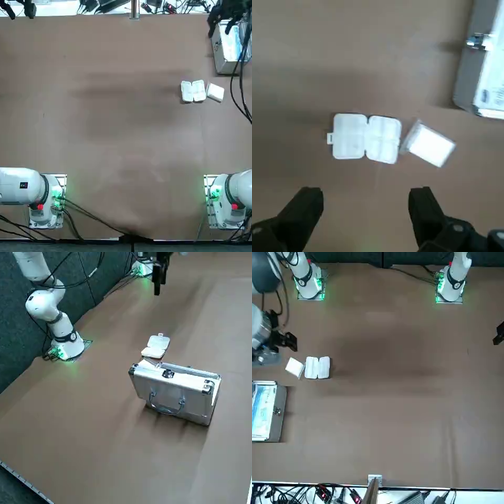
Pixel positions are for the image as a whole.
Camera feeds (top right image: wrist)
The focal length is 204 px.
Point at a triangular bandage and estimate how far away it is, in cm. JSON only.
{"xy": [432, 145], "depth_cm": 49.3}
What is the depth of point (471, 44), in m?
0.36
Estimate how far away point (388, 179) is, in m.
0.53
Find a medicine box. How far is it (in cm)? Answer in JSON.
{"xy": [348, 137], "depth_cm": 48.4}
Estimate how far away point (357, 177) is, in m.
0.53
